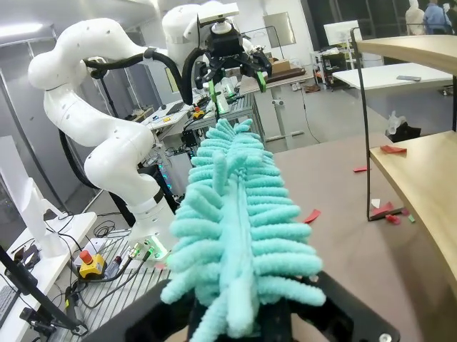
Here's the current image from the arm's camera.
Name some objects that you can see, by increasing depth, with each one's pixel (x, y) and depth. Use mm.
wooden shelf: [424, 177]; 283 mm
red paper scrap: [387, 149]; 368 mm
red paper scrap: [394, 219]; 435 mm
red paper scrap: [388, 206]; 473 mm
white paper scrap: [375, 203]; 496 mm
red paper scrap: [315, 213]; 536 mm
white computer monitor: [30, 203]; 688 mm
white plastic bag: [393, 122]; 1573 mm
brown cardboard box: [278, 66]; 2052 mm
black keyboard: [176, 107]; 2591 mm
white computer monitor: [338, 33]; 4295 mm

